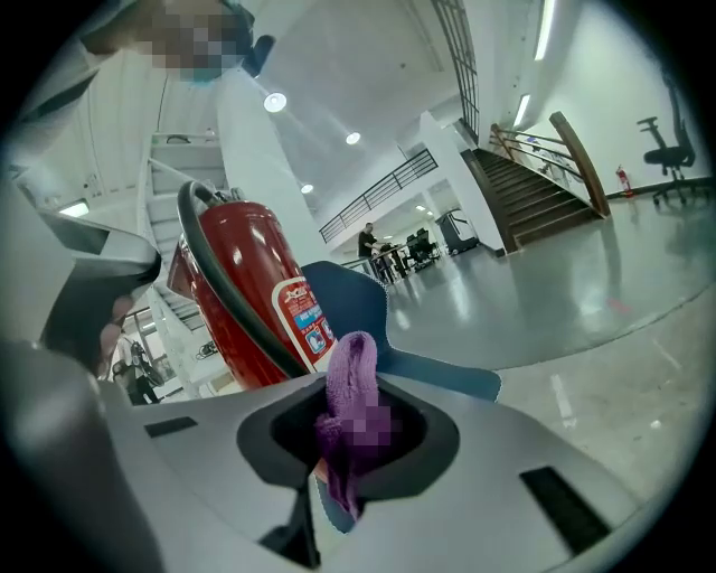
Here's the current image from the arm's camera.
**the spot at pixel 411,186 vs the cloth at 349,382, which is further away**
the spot at pixel 411,186

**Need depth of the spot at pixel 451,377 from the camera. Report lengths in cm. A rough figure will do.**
That's 31 centimetres.

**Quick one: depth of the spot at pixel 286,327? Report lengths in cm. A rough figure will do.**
Depth: 14 centimetres.

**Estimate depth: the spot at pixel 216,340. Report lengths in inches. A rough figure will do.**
I'd say 5 inches.

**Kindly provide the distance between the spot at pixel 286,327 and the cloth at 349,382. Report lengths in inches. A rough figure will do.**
The distance is about 3 inches.

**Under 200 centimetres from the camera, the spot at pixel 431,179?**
no

